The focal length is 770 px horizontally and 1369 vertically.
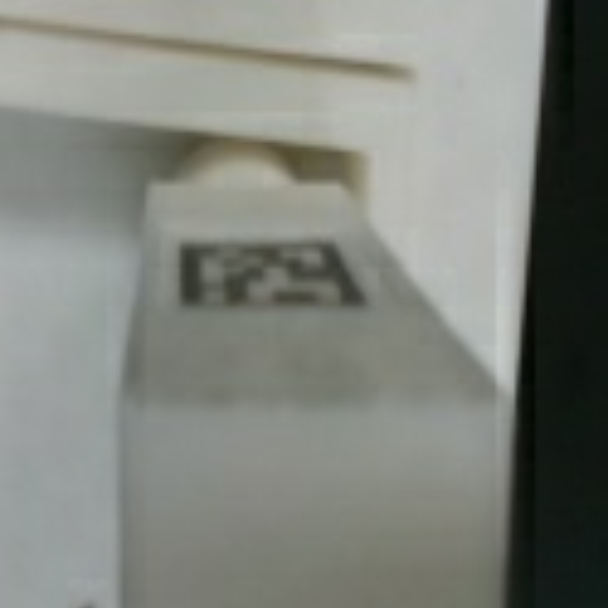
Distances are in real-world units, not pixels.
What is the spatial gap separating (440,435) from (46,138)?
0.099 metres

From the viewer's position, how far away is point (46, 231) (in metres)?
0.143

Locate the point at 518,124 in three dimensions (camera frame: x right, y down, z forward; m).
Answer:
(0.034, -0.016, 0.128)

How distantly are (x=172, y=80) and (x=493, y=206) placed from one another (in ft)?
0.176

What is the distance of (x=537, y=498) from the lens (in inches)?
6.62

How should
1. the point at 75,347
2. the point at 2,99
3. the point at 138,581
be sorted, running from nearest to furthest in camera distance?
1. the point at 138,581
2. the point at 2,99
3. the point at 75,347

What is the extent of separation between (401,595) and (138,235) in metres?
0.091

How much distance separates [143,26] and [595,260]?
0.098 metres

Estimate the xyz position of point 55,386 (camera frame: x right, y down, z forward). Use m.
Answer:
(-0.049, 0.009, 0.148)

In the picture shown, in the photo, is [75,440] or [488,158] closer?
[488,158]

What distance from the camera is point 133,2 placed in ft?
0.381

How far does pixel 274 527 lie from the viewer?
6.4 cm

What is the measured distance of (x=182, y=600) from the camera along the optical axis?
0.063m

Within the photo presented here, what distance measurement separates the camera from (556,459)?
16.8 centimetres

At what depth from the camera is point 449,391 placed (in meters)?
0.066

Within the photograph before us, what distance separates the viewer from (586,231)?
0.162 metres

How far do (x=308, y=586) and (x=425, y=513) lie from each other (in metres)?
0.010

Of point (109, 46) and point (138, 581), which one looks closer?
point (138, 581)

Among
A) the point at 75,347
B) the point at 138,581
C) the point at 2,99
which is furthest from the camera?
the point at 75,347

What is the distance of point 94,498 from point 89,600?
0.013 metres

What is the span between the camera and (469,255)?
130 millimetres

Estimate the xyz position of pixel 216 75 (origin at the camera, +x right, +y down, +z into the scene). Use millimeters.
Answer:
(-14, -20, 120)
